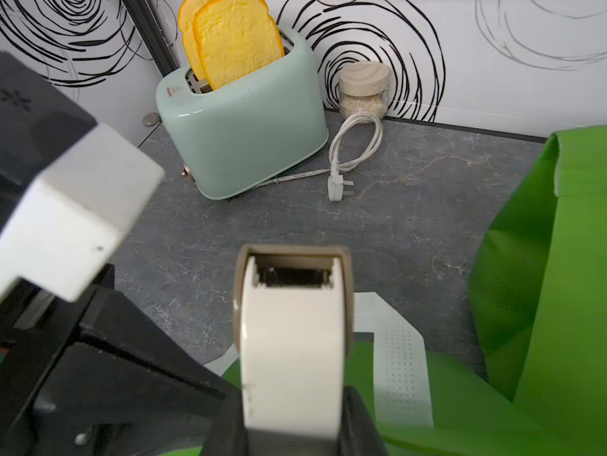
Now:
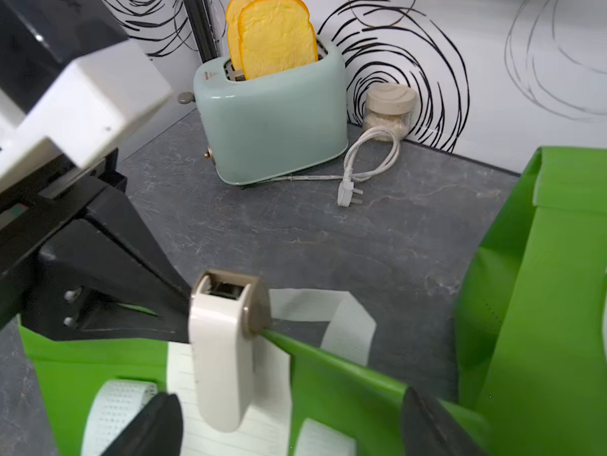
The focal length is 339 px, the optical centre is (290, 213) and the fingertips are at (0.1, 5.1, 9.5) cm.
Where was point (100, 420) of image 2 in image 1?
out of view
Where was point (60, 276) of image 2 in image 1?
[66, 423]
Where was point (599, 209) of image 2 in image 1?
out of view
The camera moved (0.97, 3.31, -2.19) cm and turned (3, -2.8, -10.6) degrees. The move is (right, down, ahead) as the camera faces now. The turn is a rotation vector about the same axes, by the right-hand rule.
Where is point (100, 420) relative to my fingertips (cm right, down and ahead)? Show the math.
In image 1: out of view, so can't triangulate
Estimated depth ≈ 17.4 cm
Right of the camera ≈ -9.8 cm
Down from the camera ≈ 9.9 cm
From the fingertips = (right, down, depth) - fingertips = (-9.8, 9.9, 17.4) - (0.1, 5.1, 9.5) = (-9.9, 4.8, 7.9) cm
Between the fingers? no
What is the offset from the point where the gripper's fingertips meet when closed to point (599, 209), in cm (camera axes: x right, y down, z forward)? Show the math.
In image 1: out of view, so can't triangulate
Estimated depth ≈ 20.1 cm
Right of the camera = (x - centre x) * depth / focal length = (599 - 290) * 20.1 / 339 = 18.3 cm
Down from the camera = (y - centre y) * depth / focal length = (209 - 213) * 20.1 / 339 = -0.2 cm
From the fingertips = (right, down, depth) - fingertips = (18.3, -0.2, 20.1) - (0.1, 5.1, 9.5) = (18.2, -5.3, 10.6) cm
Between the fingers? no
